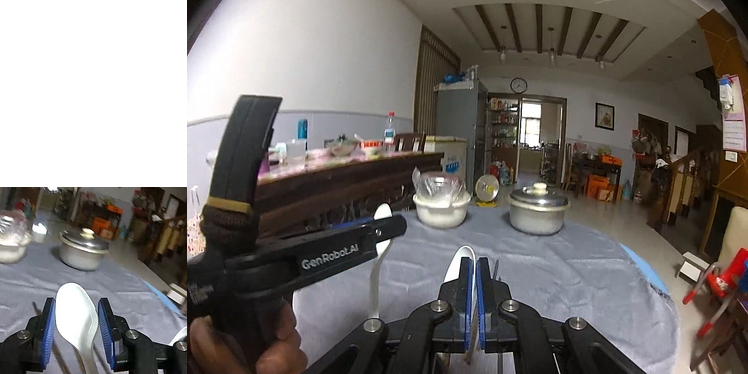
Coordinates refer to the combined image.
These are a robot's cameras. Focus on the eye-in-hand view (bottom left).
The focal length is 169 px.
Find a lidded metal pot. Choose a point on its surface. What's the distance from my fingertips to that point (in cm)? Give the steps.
Where the fingertips would meet: pixel (74, 303), depth ≈ 13.1 cm
Lidded metal pot: pixel (82, 249), depth ≈ 58.2 cm
Forward = object depth − fingertip depth = 58.2 − 13.1 = 45.1 cm
Right of the fingertips ≈ 2.7 cm
Down from the fingertips ≈ -6.9 cm
Total distance = √(forward² + right² + down²) = √(45.1² + 2.7² + (-6.9)²) = 45.7 cm
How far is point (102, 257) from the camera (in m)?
0.636
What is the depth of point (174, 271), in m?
2.607
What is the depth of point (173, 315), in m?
0.470
